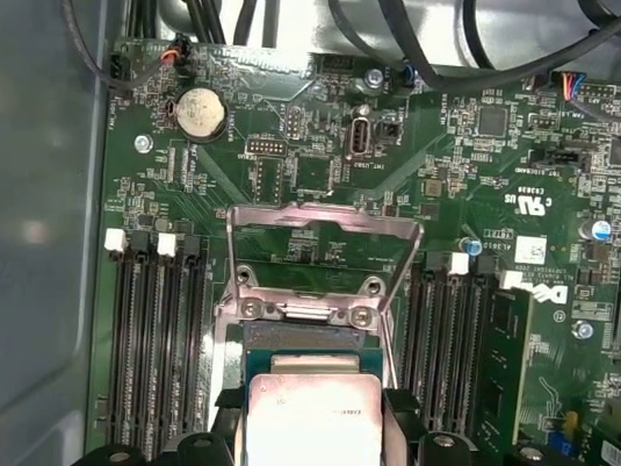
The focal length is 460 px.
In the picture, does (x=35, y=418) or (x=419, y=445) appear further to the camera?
(x=35, y=418)

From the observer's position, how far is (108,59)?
0.608 feet

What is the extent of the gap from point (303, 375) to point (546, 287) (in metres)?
0.12

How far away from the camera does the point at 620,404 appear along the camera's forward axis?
176 mm

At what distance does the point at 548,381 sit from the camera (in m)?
0.21

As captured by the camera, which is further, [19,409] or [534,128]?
[534,128]

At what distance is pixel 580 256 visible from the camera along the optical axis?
0.20 m

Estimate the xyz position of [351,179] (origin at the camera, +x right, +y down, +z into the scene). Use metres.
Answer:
(0.017, -0.023, 0.197)

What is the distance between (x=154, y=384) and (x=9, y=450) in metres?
0.06

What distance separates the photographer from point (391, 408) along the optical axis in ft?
0.43

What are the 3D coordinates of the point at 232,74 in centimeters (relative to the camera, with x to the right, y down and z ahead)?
(-3.3, -6.7, 19.2)

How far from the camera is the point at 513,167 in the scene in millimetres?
201

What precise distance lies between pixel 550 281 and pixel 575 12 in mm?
123

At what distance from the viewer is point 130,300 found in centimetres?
19.2

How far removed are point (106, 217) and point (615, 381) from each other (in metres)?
0.23

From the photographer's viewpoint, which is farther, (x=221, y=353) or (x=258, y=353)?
(x=221, y=353)

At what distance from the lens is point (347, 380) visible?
14.4 cm
